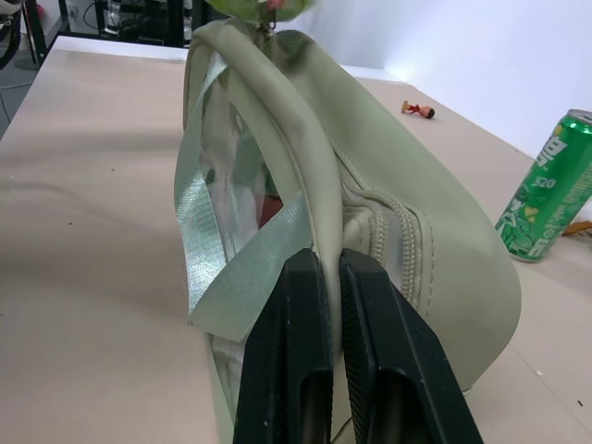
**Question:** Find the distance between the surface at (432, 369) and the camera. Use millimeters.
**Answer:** 62 mm

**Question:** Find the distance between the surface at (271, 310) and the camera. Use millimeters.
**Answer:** 75 mm

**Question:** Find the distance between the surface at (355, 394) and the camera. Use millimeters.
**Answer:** 72 mm

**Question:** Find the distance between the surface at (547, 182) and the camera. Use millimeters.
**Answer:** 317 mm

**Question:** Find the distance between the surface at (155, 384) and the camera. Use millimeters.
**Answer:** 199 mm

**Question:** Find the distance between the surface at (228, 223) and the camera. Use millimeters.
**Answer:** 199 mm

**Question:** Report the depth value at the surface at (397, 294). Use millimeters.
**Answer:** 77 mm

